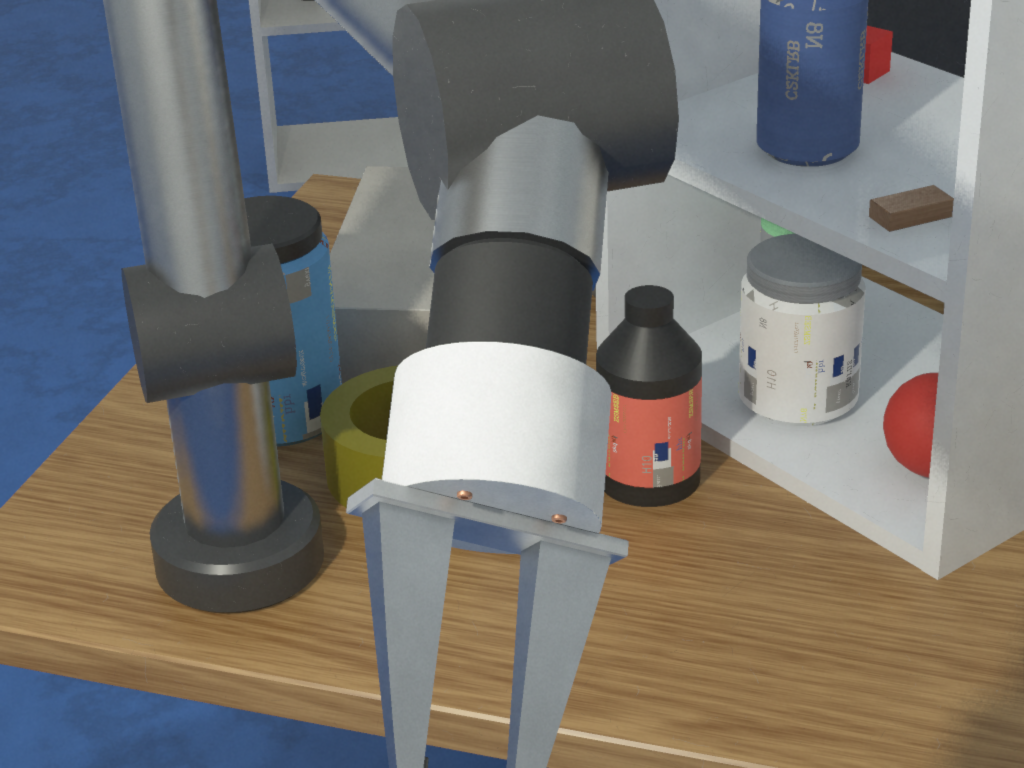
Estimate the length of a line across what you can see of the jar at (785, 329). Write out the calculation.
Physical span ~ 7.7 cm
Edges: (740, 328), (862, 331)
Span in the image = sqrt((862 - 740)**2 + (331 - 328)**2) = 122 px
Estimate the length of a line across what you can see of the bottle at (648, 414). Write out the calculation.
Physical span ~ 14.0 cm
Edges: (648, 285), (648, 506)
Span in the image = 506 - 285 = 221 px
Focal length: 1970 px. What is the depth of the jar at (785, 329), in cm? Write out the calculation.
Distance from the camera = focal length * physical span / span in the image = 1970 * 7.7 / 122 = 124.3 cm
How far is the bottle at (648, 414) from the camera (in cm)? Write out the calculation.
Distance from the camera = focal length * physical span / span in the image = 1970 * 14.0 / 221 = 124.8 cm
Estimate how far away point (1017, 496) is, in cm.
117.5
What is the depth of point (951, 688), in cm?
107.1
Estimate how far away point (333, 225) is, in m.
1.589
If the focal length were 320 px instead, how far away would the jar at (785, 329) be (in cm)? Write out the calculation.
Distance from the camera = focal length * physical span / span in the image = 320 * 7.7 / 122 = 20.2 cm
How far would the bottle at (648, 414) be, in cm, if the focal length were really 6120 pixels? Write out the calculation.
Distance from the camera = focal length * physical span / span in the image = 6120 * 14.0 / 221 = 387.7 cm
